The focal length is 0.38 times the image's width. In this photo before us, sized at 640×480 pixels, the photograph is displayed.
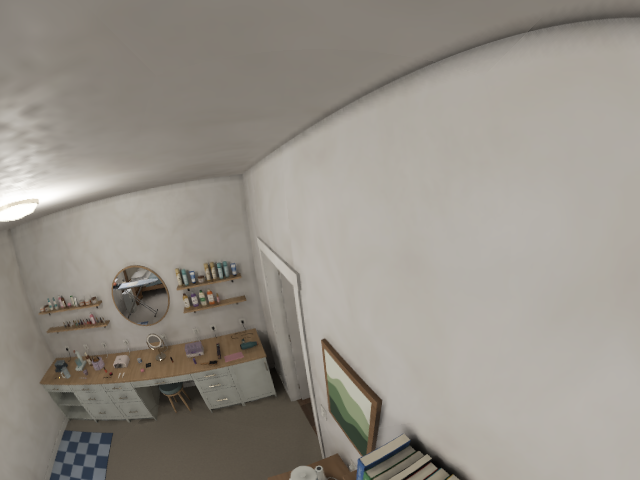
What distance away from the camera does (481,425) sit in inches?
11.75

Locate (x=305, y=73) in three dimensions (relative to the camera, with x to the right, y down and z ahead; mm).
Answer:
(-25, -290, 354)

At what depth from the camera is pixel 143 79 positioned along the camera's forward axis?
240mm

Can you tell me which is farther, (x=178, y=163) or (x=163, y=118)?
(x=178, y=163)

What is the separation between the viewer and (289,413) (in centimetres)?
238.8

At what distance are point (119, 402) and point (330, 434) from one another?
2.632m

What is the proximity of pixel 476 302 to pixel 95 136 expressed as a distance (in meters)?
0.867

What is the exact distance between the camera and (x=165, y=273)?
2435 mm

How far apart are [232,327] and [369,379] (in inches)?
104.24

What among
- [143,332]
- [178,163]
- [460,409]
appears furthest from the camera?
[143,332]

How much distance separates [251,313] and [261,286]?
58.8 cm

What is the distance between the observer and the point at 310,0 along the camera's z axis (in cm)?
16.2

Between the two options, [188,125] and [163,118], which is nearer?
[163,118]

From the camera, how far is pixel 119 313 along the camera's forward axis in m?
2.215

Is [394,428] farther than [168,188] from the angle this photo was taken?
No

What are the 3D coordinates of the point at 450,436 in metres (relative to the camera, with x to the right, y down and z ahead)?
(0.300, 0.452, 0.371)

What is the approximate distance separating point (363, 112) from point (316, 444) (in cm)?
284.8

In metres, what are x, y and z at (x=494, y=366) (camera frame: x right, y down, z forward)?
(0.289, 0.209, 0.290)

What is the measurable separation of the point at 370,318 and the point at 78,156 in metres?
1.003

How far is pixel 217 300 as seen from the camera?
2.709m

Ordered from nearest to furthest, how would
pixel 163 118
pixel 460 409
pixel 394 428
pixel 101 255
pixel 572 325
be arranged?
pixel 572 325 < pixel 460 409 < pixel 163 118 < pixel 394 428 < pixel 101 255

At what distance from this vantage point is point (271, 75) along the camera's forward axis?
346 millimetres

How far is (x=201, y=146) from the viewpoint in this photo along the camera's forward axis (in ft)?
2.695
